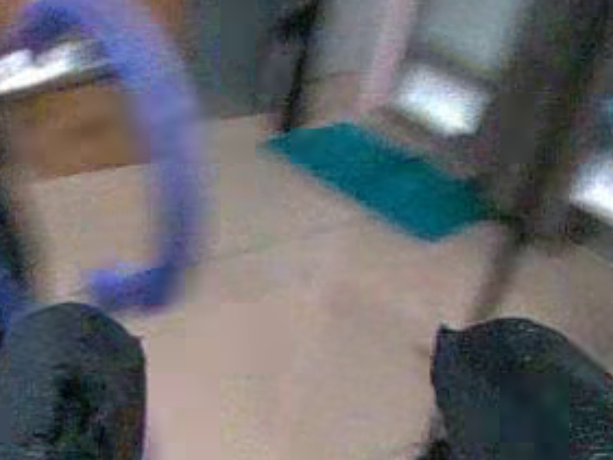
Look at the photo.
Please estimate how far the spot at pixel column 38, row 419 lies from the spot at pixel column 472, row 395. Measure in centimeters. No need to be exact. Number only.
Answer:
5
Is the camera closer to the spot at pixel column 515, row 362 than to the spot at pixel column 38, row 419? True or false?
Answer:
False.
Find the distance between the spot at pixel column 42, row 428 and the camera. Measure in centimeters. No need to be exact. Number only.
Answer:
7
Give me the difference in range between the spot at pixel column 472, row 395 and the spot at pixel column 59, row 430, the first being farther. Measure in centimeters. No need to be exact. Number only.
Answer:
3
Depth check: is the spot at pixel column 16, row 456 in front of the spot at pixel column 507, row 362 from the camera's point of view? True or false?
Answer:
True.
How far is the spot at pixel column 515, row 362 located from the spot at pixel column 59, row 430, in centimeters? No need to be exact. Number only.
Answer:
5
